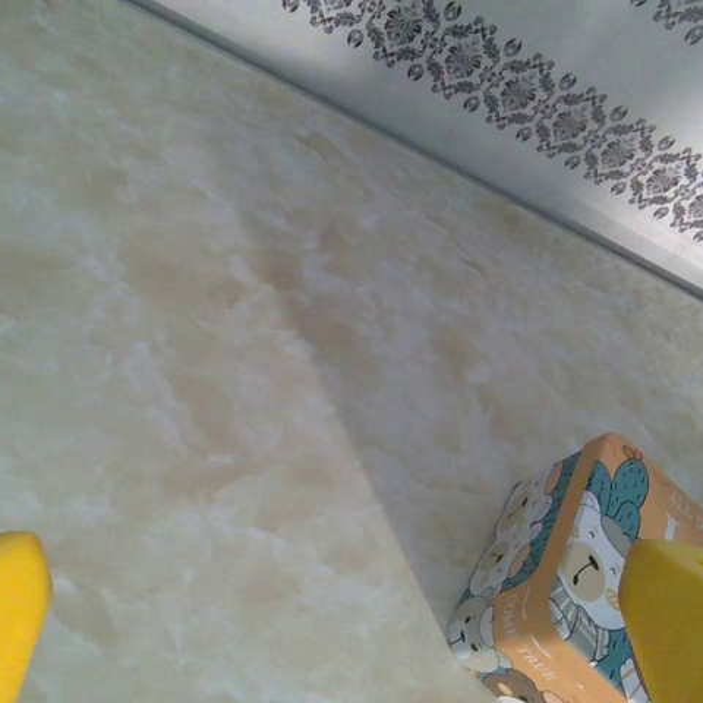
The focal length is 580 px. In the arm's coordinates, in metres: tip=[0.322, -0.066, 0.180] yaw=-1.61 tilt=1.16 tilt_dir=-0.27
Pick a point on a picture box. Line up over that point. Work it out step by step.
Picture box: pixel (574, 571)
Going straight down, the gripper lands at: (124, 688)
Offset right in the picture ~ 0.161 m
Offset up in the picture ~ 0.045 m
Picture right, in the arm's axes = (cos(yaw), sin(yaw)) = (cos(-1.61), sin(-1.61)) = (-0.039, -0.999)
Picture up, in the arm's axes = (-sin(yaw), cos(yaw)) = (0.999, -0.039)
Move = offset right * picture right + offset up * picture up = 0.161 * (-0.039, -0.999) + 0.045 * (0.999, -0.039) = (0.039, -0.163) m
Goal = tip + move = (0.322, -0.066) + (0.039, -0.163) = (0.361, -0.229) m
Distance to move = sqrt(0.039**2 + (-0.163)**2) = 0.168 m
Already lined up (within 0.02 m)? 0.168 >= 0.02, so no
